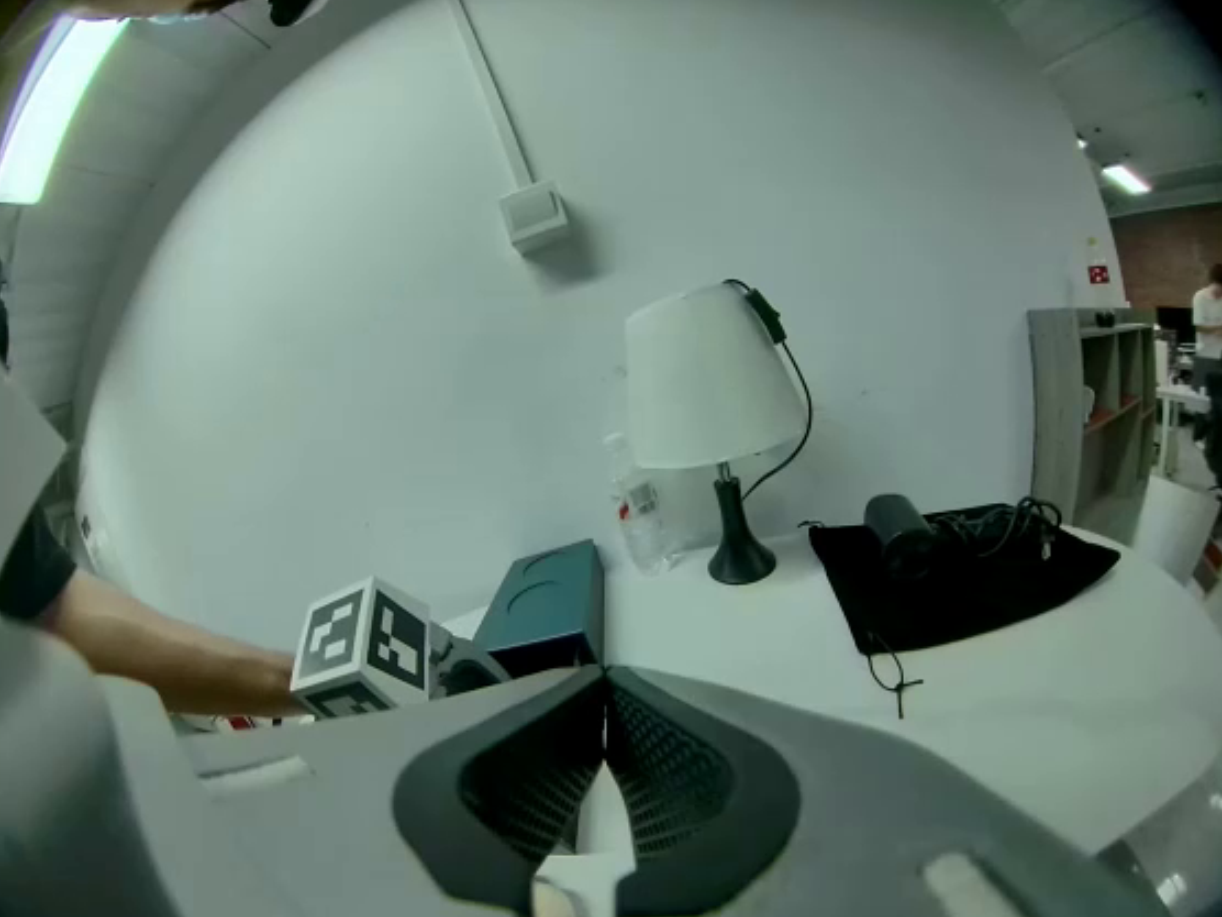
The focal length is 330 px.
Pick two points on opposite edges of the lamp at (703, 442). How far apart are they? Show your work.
Physical size ≈ 19.3 cm
Edge pixels: (638, 463), (808, 409)
Size in the image = √((808 - 638)² + (463 - 409)²) = 178 px
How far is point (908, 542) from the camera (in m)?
0.293
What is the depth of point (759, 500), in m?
0.524
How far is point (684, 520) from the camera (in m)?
0.547
